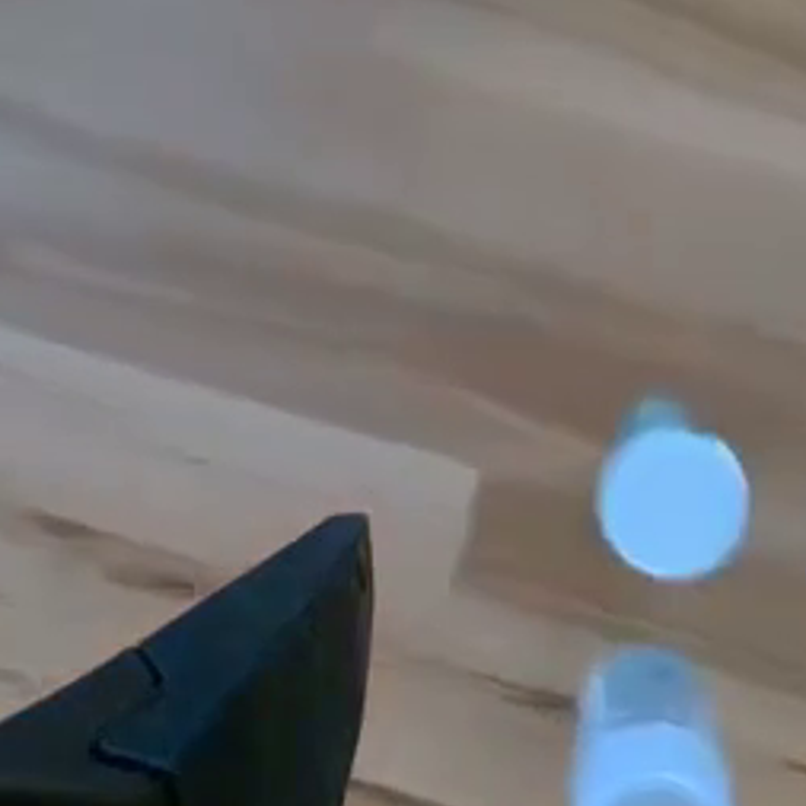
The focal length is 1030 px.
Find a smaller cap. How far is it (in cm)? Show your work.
Location: (673, 482)
Edges: (672, 428), (672, 578)
Size in pixels = 578 - 428 = 150 px
Actual size ≈ 2.7 cm
Distance = focal length × actual size / size in pixels = 1030 × 2.7 / 150 = 18.5 cm
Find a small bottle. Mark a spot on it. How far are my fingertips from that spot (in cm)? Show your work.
Where the fingertips would meet: at (619, 554), depth ≈ 10.9 cm
Small bottle: at (651, 785), depth ≈ 19.6 cm
Ahead = object depth - fingertip depth = 19.6 - 10.9 = 8.7 cm
Right of the fingertips ≈ 1.5 cm
Down from the fingertips ≈ 5.9 cm
Distance = √(ahead² + right² + down²) = √(8.7² + 1.5² + 5.9²) = 10.6 cm
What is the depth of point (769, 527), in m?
0.25
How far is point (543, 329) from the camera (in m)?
0.25
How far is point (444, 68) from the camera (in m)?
0.24
